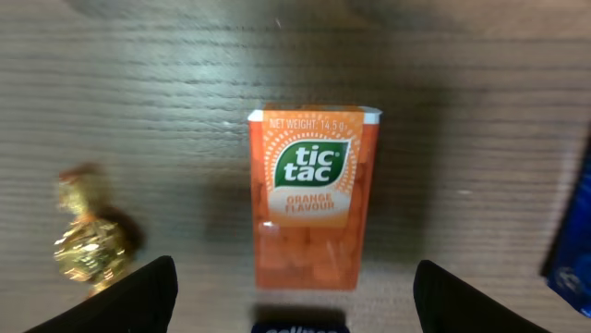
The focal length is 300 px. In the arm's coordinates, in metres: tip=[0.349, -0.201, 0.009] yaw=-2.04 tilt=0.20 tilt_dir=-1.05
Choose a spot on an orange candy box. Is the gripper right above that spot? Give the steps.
Orange candy box: pixel (314, 200)
Where the gripper would land: (289, 266)
Gap right in the picture ~ 0.008 m
Gap up in the picture ~ 0.026 m
Picture right, in the arm's axes = (cos(yaw), sin(yaw)) = (cos(-2.04), sin(-2.04)) = (-0.452, -0.892)
Picture up, in the arm's axes = (-sin(yaw), cos(yaw)) = (0.892, -0.452)
Move = gap right * picture right + gap up * picture up = 0.008 * (-0.452, -0.892) + 0.026 * (0.892, -0.452) = (0.020, -0.019) m
New position = tip + move = (0.349, -0.201) + (0.020, -0.019) = (0.369, -0.220) m
Length of the move = sqrt(0.020**2 + (-0.019)**2) = 0.028 m
Lined up (within 0.02 m)? 0.028 >= 0.02, so no
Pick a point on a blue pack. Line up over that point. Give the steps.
Blue pack: pixel (572, 250)
Where the gripper would land: (289, 266)
Gap right in the picture ~ 0.107 m
Gap up in the picture ~ -0.001 m
Picture right, in the arm's axes = (cos(yaw), sin(yaw)) = (cos(-2.04), sin(-2.04)) = (-0.452, -0.892)
Picture up, in the arm's axes = (-sin(yaw), cos(yaw)) = (0.892, -0.452)
Move = gap right * picture right + gap up * picture up = 0.107 * (-0.452, -0.892) + (-0.001) * (0.892, -0.452) = (-0.049, -0.095) m
New position = tip + move = (0.349, -0.201) + (-0.049, -0.095) = (0.300, -0.296) m
Length of the move = sqrt((-0.049)**2 + (-0.095)**2) = 0.107 m
Lined up to begin with (within 0.02 m)? 0.107 >= 0.02, so no
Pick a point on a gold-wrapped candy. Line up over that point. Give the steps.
Gold-wrapped candy: pixel (88, 242)
Where the gripper would land: (289, 266)
Gap right in the picture ~ -0.067 m
Gap up in the picture ~ 0.010 m
Picture right, in the arm's axes = (cos(yaw), sin(yaw)) = (cos(-2.04), sin(-2.04)) = (-0.452, -0.892)
Picture up, in the arm's axes = (-sin(yaw), cos(yaw)) = (0.892, -0.452)
Move = gap right * picture right + gap up * picture up = -0.067 * (-0.452, -0.892) + 0.010 * (0.892, -0.452) = (0.039, 0.055) m
New position = tip + move = (0.349, -0.201) + (0.039, 0.055) = (0.388, -0.146) m
Length of the move = sqrt(0.039**2 + 0.055**2) = 0.067 m
Lined up to begin with (within 0.02 m)? 0.067 >= 0.02, so no
